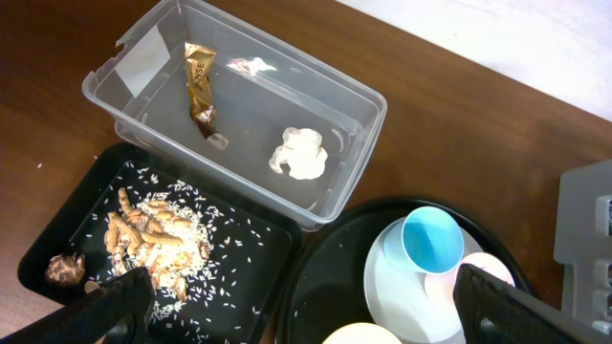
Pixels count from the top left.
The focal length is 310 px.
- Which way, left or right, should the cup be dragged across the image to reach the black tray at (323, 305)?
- left
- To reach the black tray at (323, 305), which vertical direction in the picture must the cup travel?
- down
